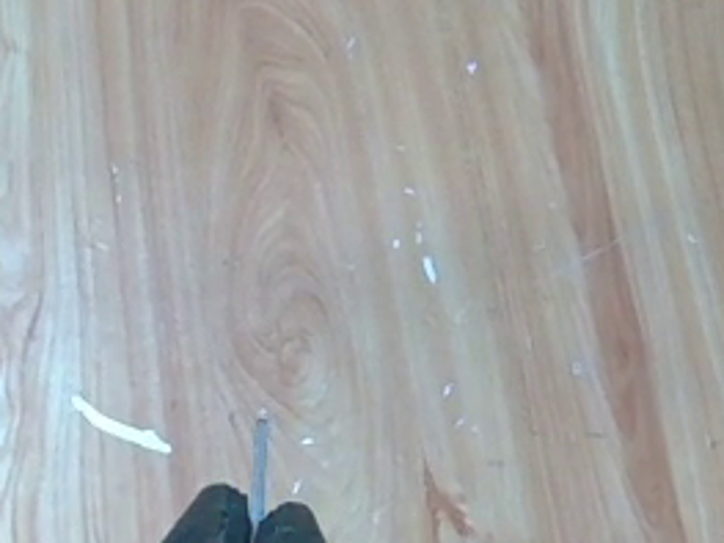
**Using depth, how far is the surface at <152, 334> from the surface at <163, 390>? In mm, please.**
18

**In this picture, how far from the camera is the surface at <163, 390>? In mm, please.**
356

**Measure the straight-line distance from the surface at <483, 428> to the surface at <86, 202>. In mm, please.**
142

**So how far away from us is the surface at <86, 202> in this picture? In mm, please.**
373

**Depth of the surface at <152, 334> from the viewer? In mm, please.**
361

